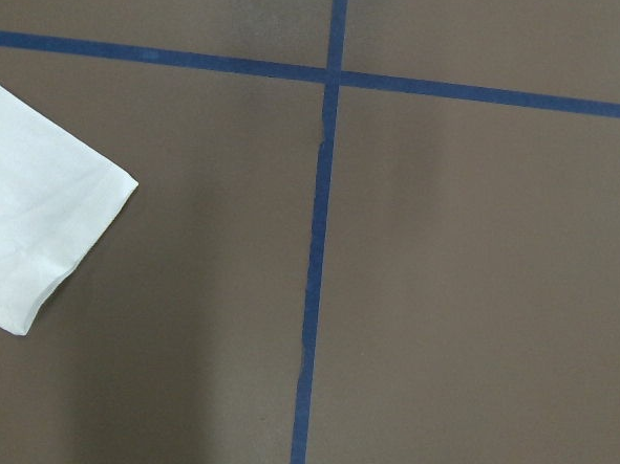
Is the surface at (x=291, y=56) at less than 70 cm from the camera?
Yep
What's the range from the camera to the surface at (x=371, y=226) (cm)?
32.8 cm
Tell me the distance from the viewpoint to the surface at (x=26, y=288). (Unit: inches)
12.1 in
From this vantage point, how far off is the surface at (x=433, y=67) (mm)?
332 mm
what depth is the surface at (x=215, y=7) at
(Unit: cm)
32.1 cm
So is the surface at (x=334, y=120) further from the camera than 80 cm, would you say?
Nope
